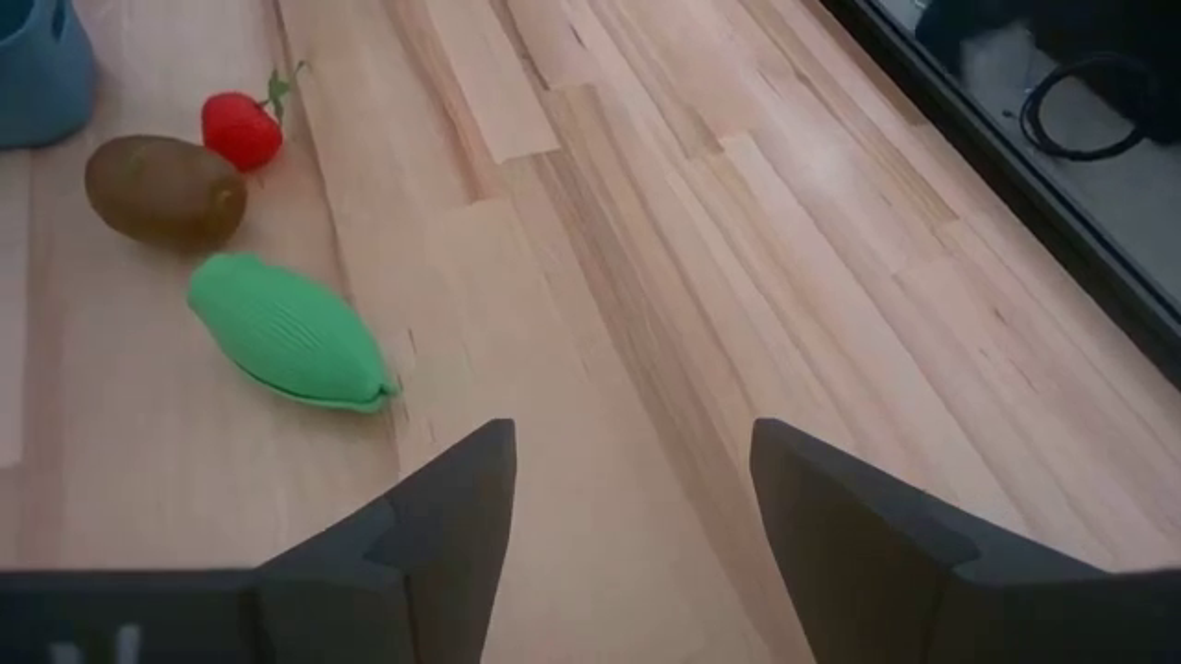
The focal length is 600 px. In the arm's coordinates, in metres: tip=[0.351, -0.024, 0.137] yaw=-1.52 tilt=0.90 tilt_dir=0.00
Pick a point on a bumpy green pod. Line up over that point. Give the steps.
Bumpy green pod: at (292, 334)
Spot straight below the gripper: (584, 576)
Offset right in the image ≈ -0.120 m
Offset up in the image ≈ 0.081 m
Image right, in the arm's axes = (cos(yaw), sin(yaw)) = (cos(-1.52), sin(-1.52)) = (0.051, -0.999)
Image up, in the arm's axes = (-sin(yaw), cos(yaw)) = (0.999, 0.051)
Move = offset right · image right + offset up · image up = -0.120 · (0.051, -0.999) + 0.081 · (0.999, 0.051) = (0.075, 0.124) m
New position = tip + move = (0.351, -0.024) + (0.075, 0.124) = (0.426, 0.100) m
Distance to move = √(0.075² + 0.124²) = 0.145 m
Already lined up (within 0.02 m)? 0.145 ≥ 0.02, so no
